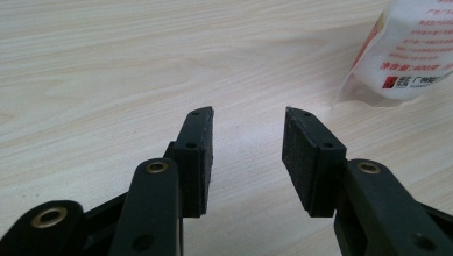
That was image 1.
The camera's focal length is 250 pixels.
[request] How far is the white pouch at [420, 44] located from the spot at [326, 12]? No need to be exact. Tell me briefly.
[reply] approx 13 centimetres
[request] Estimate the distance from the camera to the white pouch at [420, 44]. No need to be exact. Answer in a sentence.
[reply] The depth is 14 centimetres.
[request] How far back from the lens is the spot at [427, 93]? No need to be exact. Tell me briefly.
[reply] Roughly 19 centimetres.
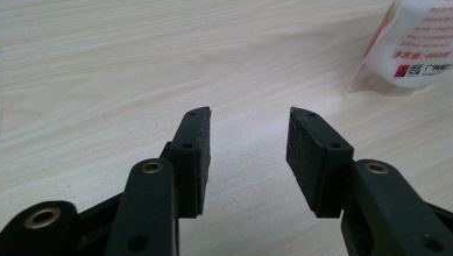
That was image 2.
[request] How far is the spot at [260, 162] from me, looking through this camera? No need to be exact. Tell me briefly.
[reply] Estimated at 16 centimetres.
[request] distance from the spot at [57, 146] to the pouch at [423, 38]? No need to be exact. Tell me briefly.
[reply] Best guess: 23 centimetres.
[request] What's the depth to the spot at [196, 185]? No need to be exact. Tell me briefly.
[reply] 8 centimetres from the camera.
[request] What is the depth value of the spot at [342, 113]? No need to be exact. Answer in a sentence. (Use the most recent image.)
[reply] The depth is 18 centimetres.
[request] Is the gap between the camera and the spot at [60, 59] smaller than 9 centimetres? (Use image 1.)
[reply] no
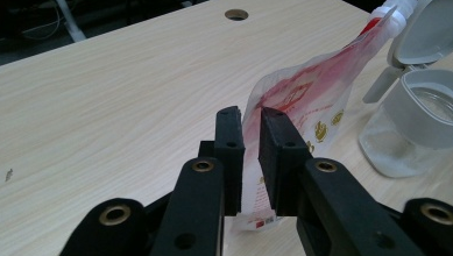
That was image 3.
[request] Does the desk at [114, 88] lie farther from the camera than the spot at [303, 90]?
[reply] yes
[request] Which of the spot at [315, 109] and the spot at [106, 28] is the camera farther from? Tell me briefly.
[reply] Looks like the spot at [106, 28].
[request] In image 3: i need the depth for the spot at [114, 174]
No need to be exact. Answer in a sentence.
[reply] The spot at [114, 174] sits about 29 centimetres away.
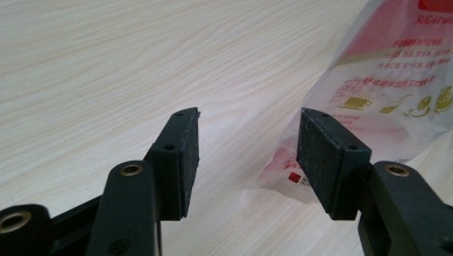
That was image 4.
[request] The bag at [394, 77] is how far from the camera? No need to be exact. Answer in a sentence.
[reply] That's 10 centimetres.
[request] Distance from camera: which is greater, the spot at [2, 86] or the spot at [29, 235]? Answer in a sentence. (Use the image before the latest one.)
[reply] I'd go with the spot at [2, 86].
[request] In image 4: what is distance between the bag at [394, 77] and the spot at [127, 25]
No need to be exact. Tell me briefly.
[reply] Estimated: 30 centimetres.
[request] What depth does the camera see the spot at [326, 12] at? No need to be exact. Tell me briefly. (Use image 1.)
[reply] About 25 centimetres from the camera.
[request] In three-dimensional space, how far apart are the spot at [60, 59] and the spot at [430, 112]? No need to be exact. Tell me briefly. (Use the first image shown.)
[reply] About 28 centimetres apart.
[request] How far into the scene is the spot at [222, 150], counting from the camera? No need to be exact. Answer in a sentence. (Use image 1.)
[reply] I'd estimate 16 centimetres.
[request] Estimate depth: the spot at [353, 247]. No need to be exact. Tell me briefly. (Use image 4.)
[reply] 20 centimetres, roughly.
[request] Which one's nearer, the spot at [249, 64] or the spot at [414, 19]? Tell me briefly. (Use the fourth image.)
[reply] The spot at [414, 19], I think.
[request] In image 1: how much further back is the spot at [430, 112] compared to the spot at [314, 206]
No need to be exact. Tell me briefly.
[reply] Around 10 centimetres deeper.
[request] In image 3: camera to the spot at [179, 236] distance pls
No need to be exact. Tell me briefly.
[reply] Depth: 5 centimetres.
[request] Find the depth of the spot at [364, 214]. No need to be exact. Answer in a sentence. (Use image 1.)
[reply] It's 6 centimetres away.
